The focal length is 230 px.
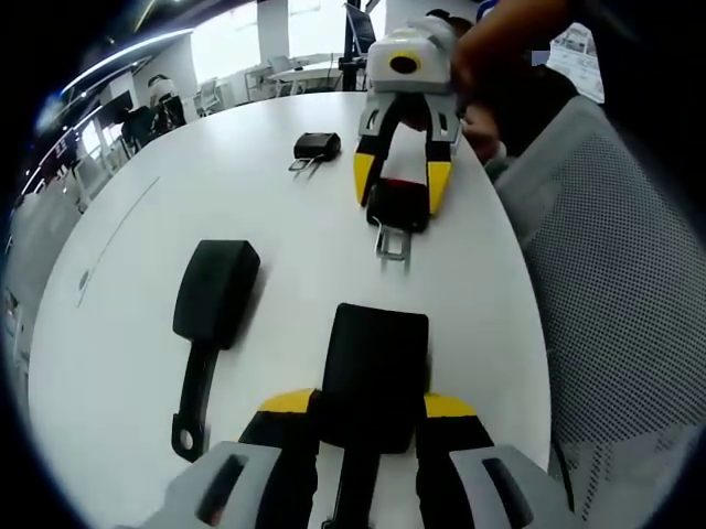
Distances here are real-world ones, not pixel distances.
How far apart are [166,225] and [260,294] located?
188mm

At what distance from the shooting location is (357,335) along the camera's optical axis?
10.9 cm

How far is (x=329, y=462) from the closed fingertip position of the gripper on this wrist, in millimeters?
50

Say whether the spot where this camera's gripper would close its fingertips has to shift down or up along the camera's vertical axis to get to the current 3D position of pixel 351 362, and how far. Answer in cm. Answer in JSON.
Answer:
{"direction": "up", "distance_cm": 2.1}

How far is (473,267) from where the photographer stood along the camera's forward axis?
0.168 meters

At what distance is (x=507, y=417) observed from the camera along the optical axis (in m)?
0.107

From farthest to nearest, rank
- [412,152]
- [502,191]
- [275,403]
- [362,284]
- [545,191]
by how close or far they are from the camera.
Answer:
[412,152] > [502,191] > [545,191] > [362,284] > [275,403]

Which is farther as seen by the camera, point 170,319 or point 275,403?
point 170,319

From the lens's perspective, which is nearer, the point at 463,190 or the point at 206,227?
the point at 206,227

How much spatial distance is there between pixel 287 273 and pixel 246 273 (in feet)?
0.100

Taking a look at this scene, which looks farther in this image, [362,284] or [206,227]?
[206,227]

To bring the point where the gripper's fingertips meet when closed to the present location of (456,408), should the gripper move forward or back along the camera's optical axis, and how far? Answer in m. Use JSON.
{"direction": "back", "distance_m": 0.032}

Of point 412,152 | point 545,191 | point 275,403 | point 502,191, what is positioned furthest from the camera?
point 412,152

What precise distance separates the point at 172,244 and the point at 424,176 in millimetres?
283

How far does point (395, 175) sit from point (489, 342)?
0.188m

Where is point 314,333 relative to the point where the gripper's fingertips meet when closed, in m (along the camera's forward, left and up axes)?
(0.024, 0.033, 0.025)

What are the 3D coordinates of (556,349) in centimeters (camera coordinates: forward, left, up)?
(14.1, -16.4, -5.9)

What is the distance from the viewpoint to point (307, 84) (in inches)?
62.58

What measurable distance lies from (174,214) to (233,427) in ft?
0.831

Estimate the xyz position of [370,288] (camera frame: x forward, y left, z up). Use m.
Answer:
(0.158, -0.005, -0.006)

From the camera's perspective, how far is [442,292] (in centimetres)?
15.6

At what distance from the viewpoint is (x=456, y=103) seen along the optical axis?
0.535 feet

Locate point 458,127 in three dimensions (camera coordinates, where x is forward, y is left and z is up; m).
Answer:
(0.166, -0.086, 0.139)

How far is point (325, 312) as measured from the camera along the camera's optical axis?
148 mm

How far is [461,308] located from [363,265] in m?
0.076

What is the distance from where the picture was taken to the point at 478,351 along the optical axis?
0.133m

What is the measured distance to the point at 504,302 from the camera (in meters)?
0.151
